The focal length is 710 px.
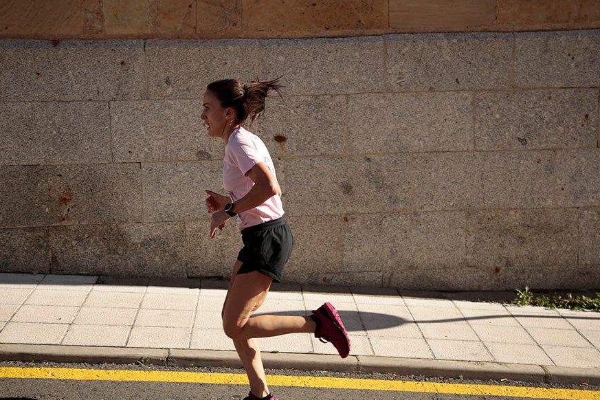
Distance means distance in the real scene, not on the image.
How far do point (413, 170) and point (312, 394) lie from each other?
2.72m

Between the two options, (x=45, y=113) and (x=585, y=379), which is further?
(x=45, y=113)

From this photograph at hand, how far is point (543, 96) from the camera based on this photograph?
649 cm

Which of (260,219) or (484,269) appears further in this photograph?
(484,269)

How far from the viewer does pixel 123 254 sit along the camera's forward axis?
20.8 ft

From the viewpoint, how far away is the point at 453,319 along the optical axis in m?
5.87

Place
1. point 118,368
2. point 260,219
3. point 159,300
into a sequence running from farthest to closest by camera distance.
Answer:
point 159,300, point 118,368, point 260,219

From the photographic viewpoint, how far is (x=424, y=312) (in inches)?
235

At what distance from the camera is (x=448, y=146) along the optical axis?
6.50 meters

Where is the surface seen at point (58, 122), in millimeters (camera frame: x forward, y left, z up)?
(6183, 2074, 663)

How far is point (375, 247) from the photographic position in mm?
6554

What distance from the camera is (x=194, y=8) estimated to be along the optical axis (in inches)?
245

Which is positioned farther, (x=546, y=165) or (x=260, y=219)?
(x=546, y=165)

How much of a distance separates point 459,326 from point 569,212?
5.98 feet

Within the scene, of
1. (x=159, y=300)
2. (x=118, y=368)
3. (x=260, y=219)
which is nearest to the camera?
(x=260, y=219)

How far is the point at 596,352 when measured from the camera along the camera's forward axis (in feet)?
17.2

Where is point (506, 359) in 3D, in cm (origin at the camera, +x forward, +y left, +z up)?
(500, -146, -112)

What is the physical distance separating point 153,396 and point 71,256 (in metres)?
2.45

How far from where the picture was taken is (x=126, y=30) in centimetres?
621

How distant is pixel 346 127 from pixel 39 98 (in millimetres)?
2654

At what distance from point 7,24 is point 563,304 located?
5.46 meters

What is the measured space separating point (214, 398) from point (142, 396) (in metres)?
0.42

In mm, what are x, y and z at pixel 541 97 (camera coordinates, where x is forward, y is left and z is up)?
(6489, -2214, 934)
